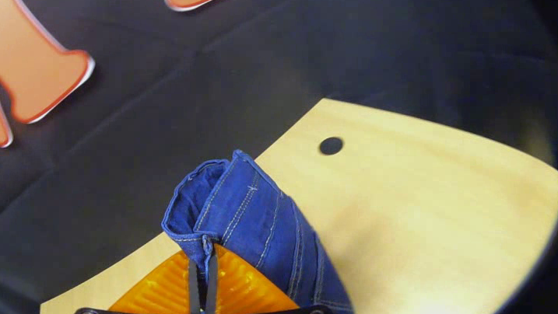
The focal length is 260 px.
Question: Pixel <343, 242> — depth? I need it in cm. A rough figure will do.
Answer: 33 cm

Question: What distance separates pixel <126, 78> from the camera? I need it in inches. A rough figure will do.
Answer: 12 in

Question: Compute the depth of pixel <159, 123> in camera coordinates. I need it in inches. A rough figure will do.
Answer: 15 in

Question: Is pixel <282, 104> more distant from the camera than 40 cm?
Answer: Yep

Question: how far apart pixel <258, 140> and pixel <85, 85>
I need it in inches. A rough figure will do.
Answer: 15 in

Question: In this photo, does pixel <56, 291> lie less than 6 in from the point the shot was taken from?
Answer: Nope

